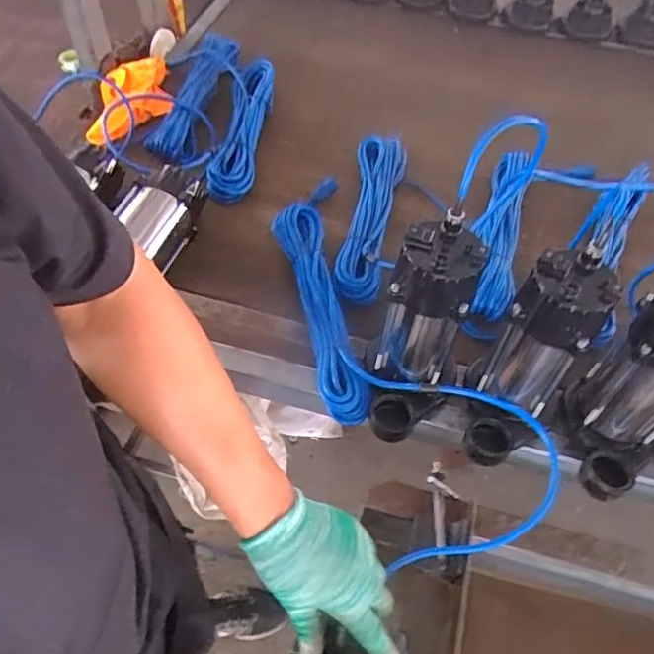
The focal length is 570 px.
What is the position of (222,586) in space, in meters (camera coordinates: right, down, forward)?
(-0.243, 0.605, 1.280)

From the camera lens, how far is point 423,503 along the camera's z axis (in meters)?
0.650

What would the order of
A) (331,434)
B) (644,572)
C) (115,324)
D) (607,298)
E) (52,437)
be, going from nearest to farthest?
1. (52,437)
2. (115,324)
3. (607,298)
4. (644,572)
5. (331,434)

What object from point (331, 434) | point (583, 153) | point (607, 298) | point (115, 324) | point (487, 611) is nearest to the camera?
point (115, 324)

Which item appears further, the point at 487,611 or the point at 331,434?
the point at 331,434

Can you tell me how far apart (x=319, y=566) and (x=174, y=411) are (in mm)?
178

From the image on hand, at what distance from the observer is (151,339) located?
0.418 m

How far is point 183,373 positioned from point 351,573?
0.216 meters

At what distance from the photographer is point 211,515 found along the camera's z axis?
4.171 ft

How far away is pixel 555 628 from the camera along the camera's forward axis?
70.1 cm

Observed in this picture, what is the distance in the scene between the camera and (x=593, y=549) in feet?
2.082

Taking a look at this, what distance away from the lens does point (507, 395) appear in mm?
682

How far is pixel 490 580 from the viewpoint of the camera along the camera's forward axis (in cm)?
72.9

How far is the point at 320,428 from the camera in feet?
5.029

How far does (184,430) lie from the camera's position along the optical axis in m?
0.441

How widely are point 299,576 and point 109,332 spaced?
0.812 ft

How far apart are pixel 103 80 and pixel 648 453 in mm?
1055

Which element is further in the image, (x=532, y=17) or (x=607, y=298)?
(x=532, y=17)

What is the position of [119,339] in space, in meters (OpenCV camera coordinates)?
(-0.153, 0.010, 0.415)

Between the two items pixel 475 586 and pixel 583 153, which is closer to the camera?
pixel 475 586

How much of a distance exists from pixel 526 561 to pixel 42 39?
154.9 cm

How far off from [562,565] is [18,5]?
1.635m

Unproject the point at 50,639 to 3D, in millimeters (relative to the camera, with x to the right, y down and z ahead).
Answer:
(-149, 169, 295)
